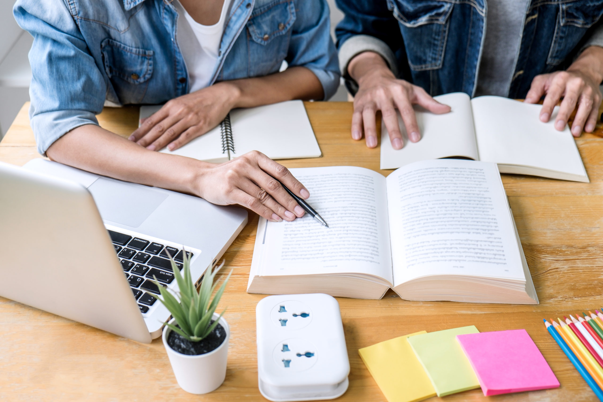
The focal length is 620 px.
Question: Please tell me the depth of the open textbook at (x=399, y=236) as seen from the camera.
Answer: around 724 millimetres

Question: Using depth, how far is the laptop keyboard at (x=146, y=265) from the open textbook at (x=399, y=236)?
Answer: around 290 millimetres

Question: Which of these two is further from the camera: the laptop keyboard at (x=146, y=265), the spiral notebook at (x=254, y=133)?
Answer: the spiral notebook

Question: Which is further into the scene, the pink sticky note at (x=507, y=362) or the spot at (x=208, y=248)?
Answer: the spot at (x=208, y=248)

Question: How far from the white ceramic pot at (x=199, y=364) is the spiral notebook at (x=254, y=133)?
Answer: around 463 millimetres

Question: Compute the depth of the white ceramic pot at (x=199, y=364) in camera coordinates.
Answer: around 560 millimetres

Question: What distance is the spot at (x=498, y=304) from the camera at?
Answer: around 683 millimetres

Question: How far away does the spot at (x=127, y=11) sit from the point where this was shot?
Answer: around 902 millimetres

